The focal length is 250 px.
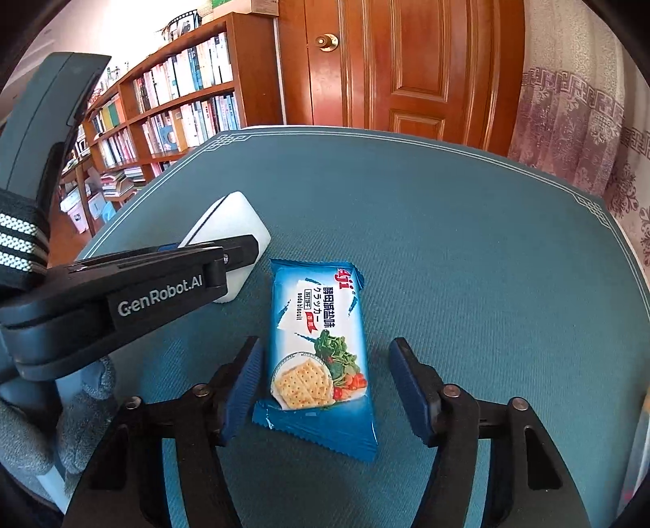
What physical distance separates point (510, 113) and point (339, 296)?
0.895 metres

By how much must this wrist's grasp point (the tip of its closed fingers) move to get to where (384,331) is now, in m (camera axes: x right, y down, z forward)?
(0.032, -0.005, 0.007)

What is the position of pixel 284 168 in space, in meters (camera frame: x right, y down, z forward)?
(-0.049, -0.124, 0.271)

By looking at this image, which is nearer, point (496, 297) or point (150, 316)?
point (150, 316)

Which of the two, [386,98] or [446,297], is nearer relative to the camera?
[446,297]

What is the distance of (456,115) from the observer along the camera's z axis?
619 millimetres

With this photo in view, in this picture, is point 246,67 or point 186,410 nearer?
point 186,410

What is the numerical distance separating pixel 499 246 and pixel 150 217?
1.192 feet

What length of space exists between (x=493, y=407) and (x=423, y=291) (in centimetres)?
9.3

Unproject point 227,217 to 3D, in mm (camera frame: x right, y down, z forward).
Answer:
(-60, -35, 140)

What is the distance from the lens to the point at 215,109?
74.1 cm

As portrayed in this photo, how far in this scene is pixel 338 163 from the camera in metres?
0.269

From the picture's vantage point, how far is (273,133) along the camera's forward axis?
37.0cm

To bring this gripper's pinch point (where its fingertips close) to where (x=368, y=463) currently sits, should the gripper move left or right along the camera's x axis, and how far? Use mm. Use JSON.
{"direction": "right", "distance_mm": 19}

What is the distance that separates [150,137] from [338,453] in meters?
1.464

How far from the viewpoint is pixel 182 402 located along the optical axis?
6.6cm

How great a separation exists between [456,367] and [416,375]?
0.163 feet

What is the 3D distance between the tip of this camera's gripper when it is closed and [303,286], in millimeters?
33

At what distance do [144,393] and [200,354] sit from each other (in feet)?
0.166

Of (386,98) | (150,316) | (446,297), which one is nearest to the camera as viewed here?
(150,316)

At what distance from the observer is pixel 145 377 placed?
0.120m

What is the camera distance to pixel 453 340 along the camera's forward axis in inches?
5.02

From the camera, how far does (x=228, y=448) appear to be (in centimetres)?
9.6

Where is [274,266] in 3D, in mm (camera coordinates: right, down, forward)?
(-30, -5, 145)

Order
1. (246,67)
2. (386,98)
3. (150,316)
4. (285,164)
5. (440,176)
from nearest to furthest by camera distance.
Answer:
(150,316) → (440,176) → (285,164) → (246,67) → (386,98)

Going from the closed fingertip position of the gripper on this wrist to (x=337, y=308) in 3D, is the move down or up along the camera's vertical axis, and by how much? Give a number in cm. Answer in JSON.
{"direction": "up", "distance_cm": 2.0}

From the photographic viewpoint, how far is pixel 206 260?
79 millimetres
